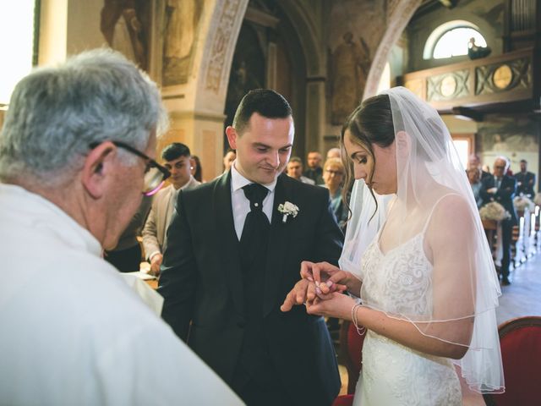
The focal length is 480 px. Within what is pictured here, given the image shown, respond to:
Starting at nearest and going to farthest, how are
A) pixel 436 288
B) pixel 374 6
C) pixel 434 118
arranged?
pixel 436 288 → pixel 434 118 → pixel 374 6

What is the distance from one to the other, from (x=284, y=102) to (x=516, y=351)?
1446 mm

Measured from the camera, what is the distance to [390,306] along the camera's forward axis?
5.80 ft

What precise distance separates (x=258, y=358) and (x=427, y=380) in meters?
0.66

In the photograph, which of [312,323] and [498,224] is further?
[498,224]

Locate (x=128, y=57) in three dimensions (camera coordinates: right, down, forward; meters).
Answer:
(-2.26, -2.31, 7.61)

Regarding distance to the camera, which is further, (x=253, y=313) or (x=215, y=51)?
(x=215, y=51)

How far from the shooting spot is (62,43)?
621 centimetres

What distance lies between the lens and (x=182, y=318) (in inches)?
82.8

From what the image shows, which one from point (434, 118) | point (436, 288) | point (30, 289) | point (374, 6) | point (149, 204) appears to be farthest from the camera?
point (374, 6)

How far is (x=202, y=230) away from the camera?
6.95 feet

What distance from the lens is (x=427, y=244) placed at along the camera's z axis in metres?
1.69

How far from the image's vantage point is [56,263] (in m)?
0.81

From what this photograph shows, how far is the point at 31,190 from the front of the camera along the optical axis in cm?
99

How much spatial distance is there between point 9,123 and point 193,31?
23.3ft

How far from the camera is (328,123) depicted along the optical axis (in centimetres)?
1238

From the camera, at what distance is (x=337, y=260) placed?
2.19 m

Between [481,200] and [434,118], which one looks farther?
[481,200]

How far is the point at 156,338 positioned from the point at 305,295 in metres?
1.05

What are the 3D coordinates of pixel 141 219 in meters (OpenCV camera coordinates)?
(-1.03, 0.13, 3.84)

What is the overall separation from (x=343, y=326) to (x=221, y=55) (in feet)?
20.2

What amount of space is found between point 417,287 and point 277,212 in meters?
0.69

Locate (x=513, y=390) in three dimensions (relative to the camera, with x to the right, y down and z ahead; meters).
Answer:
(0.98, 0.76, 1.94)
